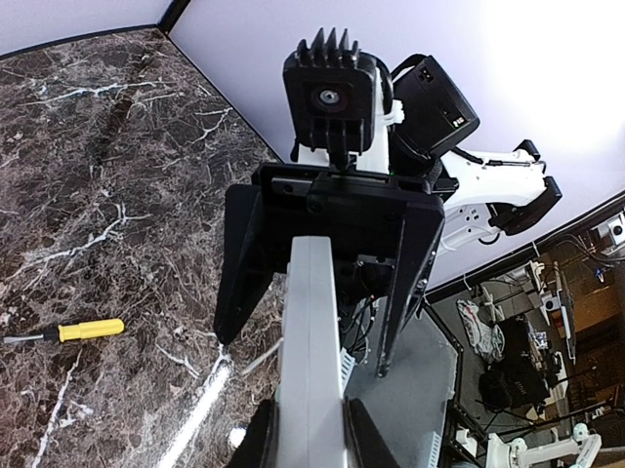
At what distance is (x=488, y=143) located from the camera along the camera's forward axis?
0.62 m

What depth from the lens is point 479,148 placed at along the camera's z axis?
63.0cm

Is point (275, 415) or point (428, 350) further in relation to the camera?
point (428, 350)

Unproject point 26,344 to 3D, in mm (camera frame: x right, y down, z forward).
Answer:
(-301, 119, 263)

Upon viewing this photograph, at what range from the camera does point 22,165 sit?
332 millimetres

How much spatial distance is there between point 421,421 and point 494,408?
121.79 inches

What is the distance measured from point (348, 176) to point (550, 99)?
0.63 m

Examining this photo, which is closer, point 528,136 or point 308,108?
point 308,108

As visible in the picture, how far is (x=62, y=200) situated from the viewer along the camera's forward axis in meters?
0.36

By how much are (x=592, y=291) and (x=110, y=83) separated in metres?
5.04

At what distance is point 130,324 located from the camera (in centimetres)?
36.6

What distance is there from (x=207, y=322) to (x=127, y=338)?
120 millimetres

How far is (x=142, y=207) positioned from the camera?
1.476 ft

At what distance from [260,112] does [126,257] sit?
0.51m

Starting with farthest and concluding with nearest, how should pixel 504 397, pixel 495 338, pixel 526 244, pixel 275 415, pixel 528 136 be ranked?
pixel 495 338 → pixel 504 397 → pixel 526 244 → pixel 528 136 → pixel 275 415

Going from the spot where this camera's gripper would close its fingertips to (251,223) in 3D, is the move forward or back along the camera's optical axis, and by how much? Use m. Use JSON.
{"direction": "forward", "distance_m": 0.076}

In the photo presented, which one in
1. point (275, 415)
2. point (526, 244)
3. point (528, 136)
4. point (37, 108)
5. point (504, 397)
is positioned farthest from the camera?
point (504, 397)

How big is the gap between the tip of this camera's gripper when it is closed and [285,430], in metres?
0.01

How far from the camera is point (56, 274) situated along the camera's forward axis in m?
0.32

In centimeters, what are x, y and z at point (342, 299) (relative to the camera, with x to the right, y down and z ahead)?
(7.4, 12.7, 64.8)

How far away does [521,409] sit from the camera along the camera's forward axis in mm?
2995

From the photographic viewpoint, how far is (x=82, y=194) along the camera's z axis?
1.267ft

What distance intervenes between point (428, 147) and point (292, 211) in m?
0.11

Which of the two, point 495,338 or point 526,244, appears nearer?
point 526,244

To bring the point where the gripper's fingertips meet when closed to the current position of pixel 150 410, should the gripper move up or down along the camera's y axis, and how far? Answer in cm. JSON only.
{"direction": "down", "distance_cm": 15.4}

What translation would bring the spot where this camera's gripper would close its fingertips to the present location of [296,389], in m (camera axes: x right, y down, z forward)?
(-0.005, -0.008, 0.000)

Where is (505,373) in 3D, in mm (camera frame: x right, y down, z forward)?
(2108, 1454, 2875)
